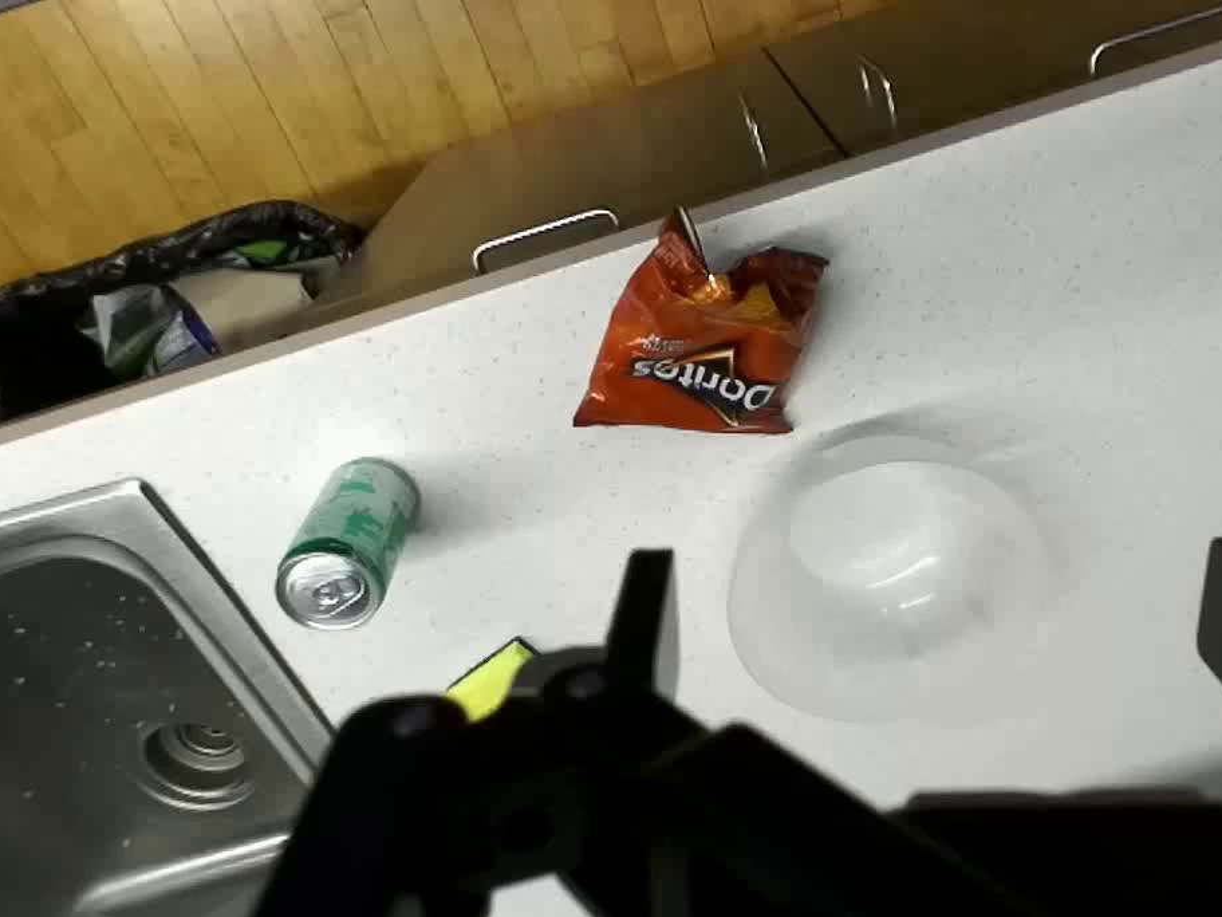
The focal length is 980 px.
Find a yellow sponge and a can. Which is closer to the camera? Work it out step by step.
Yellow sponge: at (483, 679), depth ≈ 69.9 cm
Can: at (346, 547), depth ≈ 52.4 cm
Depths: 52.4 < 69.9
Closer: can
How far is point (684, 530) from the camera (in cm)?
66.1
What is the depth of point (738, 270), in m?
0.532
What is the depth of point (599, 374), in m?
0.550
